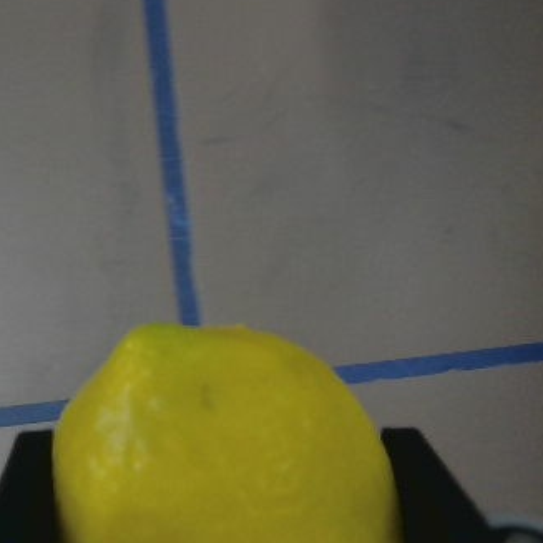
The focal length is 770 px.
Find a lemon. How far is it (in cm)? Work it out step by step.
Pixel: (220, 460)
Endpoints: (53, 454), (384, 454)
Size in pixels = 384 - 53 = 331 px
Real size ≈ 6.0 cm
Distance from the camera = focal length × real size / size in pixels = 770 × 6.0 / 331 = 14.0 cm
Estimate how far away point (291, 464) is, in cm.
12.8
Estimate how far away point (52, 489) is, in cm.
14.1
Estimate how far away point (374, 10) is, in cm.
33.4
